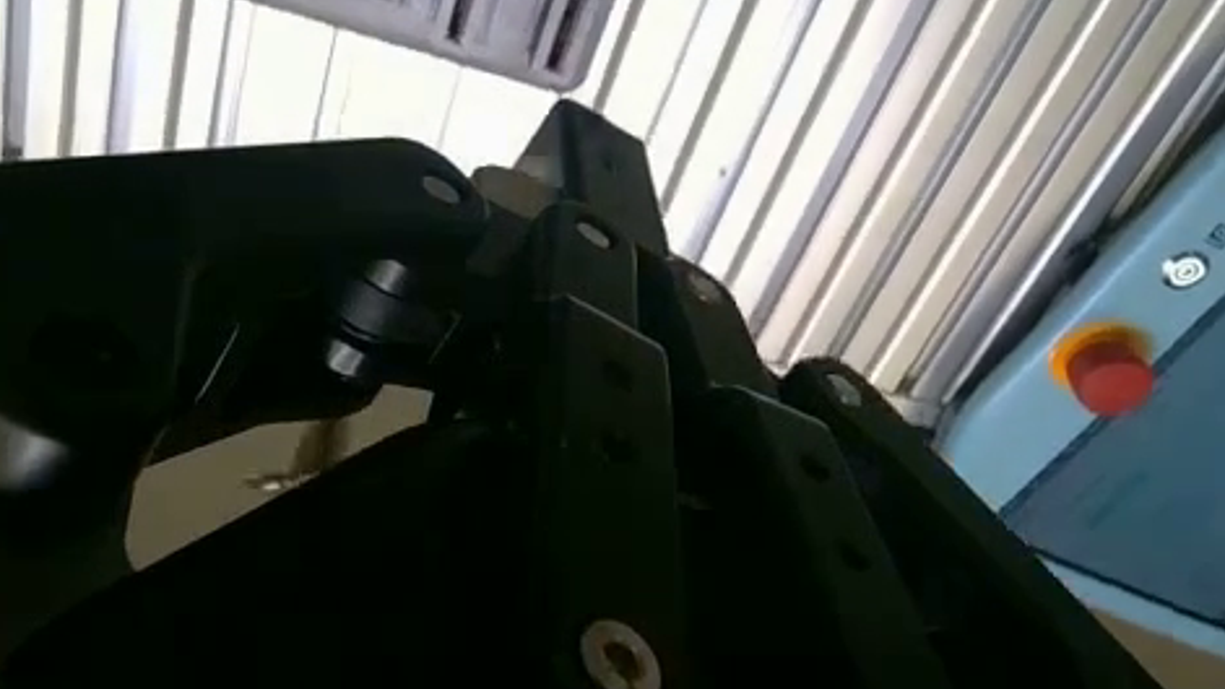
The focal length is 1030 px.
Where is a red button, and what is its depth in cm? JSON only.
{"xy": [1111, 380], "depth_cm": 39.8}
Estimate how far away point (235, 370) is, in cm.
9.7
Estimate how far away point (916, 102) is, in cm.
39.3
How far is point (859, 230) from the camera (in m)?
0.424
